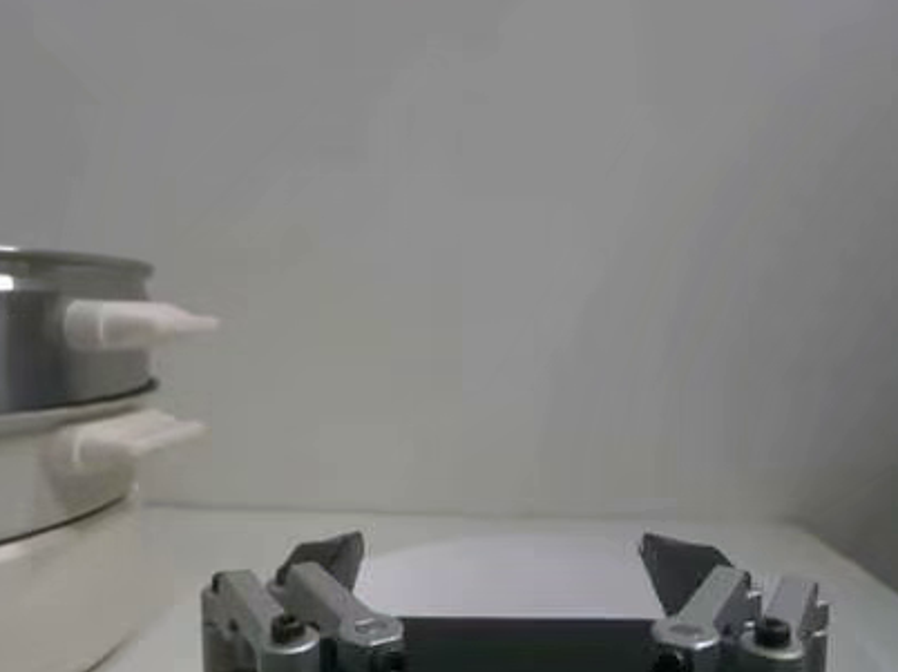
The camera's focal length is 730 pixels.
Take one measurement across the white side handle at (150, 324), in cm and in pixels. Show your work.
Real size ≈ 8.1 cm
Edge pixels: (63, 324), (217, 324)
Size in the image = 217 − 63 = 154 px
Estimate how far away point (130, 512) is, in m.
0.413
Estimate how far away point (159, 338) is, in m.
0.358
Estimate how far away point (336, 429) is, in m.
0.707
